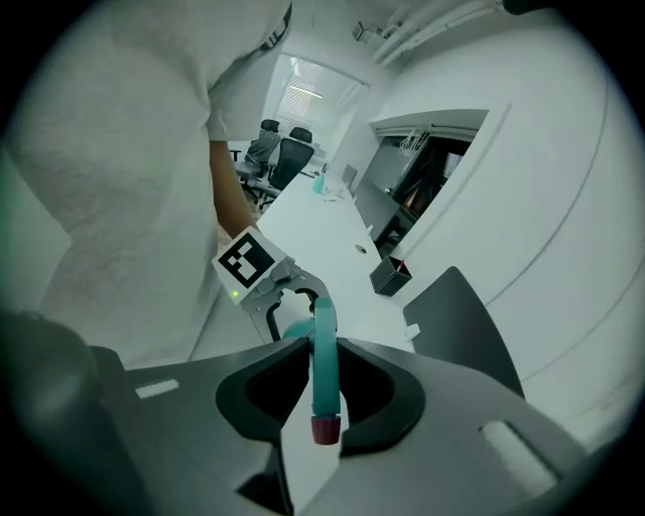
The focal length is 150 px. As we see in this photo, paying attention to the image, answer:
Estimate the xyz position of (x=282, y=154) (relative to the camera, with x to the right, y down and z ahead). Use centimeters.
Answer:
(-57.0, -151.1, 190.5)

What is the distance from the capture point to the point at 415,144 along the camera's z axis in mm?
1165

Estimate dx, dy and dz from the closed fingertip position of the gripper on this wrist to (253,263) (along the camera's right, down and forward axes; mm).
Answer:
(-76, -48, 68)

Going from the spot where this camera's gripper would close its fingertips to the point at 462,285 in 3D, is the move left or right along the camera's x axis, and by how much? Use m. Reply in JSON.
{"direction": "right", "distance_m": 0.367}

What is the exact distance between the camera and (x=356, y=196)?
1.273 m

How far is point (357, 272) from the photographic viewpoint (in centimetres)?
56.3

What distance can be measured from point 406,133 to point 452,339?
1927mm

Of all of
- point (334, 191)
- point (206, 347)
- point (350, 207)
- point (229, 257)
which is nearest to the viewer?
point (229, 257)

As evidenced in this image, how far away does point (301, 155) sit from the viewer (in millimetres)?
1931

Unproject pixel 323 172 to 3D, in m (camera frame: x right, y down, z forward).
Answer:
(0.011, -1.123, 1.817)

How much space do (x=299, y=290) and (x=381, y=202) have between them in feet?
2.695

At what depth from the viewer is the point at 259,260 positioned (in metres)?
0.178

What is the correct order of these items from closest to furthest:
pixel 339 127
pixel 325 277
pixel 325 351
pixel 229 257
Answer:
pixel 325 351 → pixel 229 257 → pixel 325 277 → pixel 339 127

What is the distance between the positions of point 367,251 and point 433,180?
1.189m

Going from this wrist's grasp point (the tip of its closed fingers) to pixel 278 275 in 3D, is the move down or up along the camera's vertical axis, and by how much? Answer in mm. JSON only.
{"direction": "up", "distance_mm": 32}

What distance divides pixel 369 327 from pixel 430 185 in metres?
1.507

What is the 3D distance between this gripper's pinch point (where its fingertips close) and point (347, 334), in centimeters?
29.9

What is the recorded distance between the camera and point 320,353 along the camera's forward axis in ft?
0.316

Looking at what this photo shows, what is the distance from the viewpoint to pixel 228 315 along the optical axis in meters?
0.277

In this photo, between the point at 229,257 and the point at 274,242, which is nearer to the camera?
the point at 229,257

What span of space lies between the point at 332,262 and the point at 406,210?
1082mm

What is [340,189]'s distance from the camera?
1414mm

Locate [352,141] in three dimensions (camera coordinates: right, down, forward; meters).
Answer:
(0.494, -1.931, 2.103)

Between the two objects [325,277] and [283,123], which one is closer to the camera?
[325,277]

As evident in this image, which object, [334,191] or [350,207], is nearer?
[350,207]

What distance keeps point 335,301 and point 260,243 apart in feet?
1.006

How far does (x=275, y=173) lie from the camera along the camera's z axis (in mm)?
2013
